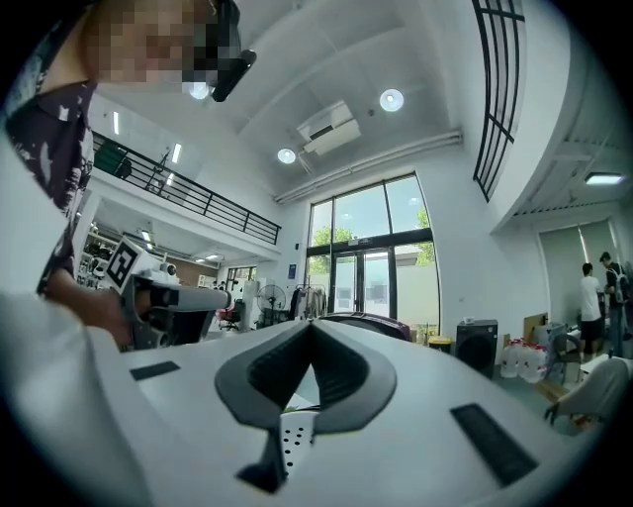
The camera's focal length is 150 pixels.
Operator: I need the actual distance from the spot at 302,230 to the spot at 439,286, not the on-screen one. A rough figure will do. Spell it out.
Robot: thirteen feet
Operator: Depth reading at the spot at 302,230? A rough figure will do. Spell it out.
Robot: sixteen feet
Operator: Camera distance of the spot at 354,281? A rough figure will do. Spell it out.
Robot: twelve feet
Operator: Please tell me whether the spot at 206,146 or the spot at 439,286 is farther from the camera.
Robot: the spot at 206,146
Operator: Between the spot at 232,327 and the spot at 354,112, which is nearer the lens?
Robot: the spot at 354,112
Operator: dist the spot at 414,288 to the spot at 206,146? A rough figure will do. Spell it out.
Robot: twenty-two feet
